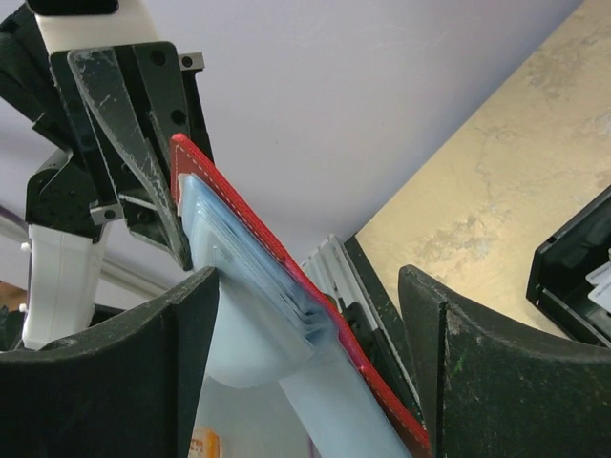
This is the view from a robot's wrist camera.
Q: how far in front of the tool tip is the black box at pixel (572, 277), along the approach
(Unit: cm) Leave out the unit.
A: 11.7
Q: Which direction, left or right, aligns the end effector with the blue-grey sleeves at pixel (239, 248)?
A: left
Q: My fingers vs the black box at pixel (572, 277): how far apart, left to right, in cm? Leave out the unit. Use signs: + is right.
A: 26.2
